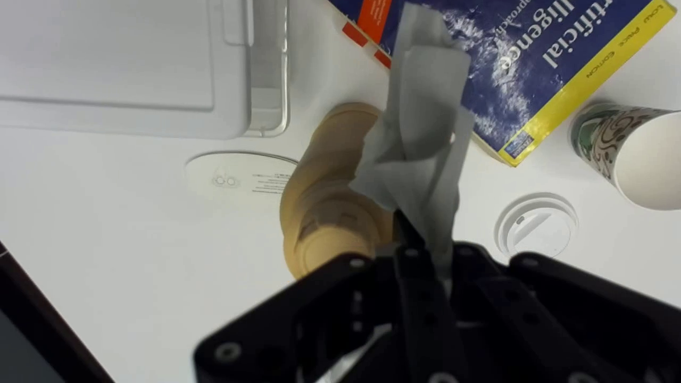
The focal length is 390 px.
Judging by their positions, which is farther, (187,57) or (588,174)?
(588,174)

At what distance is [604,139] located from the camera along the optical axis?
0.333 meters

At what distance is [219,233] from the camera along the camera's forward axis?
482 millimetres

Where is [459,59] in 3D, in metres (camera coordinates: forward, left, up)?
(0.144, -0.043, 0.049)

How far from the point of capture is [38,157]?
1.498ft

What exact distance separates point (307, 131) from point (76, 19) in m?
0.218

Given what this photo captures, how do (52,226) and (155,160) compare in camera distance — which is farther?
(52,226)

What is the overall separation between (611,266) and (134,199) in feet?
1.885

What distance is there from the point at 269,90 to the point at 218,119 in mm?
45

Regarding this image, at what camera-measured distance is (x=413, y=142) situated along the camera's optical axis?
0.488 feet

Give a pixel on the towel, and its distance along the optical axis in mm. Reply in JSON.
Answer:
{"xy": [425, 122], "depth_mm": 147}

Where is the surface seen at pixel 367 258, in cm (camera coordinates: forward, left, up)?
(12.2, -0.7, -2.1)

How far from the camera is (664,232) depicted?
1.451ft

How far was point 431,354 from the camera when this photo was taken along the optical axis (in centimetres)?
7.5

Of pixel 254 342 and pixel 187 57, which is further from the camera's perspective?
pixel 187 57

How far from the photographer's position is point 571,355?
75 mm

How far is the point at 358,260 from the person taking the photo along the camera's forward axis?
0.393ft

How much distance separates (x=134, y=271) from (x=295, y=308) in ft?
1.629
